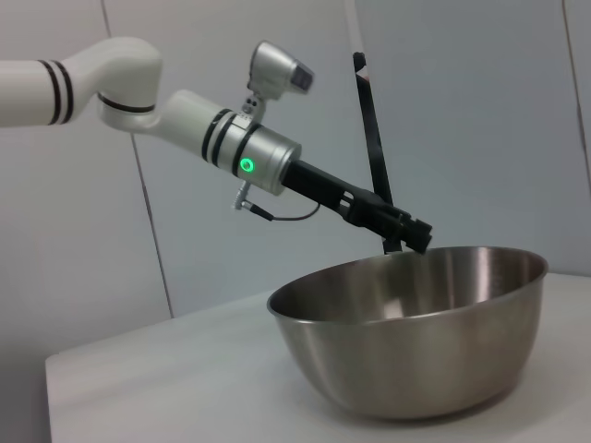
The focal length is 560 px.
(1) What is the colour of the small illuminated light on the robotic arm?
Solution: Green.
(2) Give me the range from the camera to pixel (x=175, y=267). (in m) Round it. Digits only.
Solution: 0.86
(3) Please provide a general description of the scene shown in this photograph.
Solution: A robotic arm extends from the left towards a large metal bowl. The bowl rests on a pale surface, and light-coloured panels stand behind it. A small device is mounted on top of the arm near its end.
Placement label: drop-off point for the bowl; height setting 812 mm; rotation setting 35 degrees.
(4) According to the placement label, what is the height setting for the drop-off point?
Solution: 812 mm.
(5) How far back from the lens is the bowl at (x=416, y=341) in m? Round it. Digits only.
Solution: 0.37
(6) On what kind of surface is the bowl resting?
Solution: A plain white tabletop or counter.
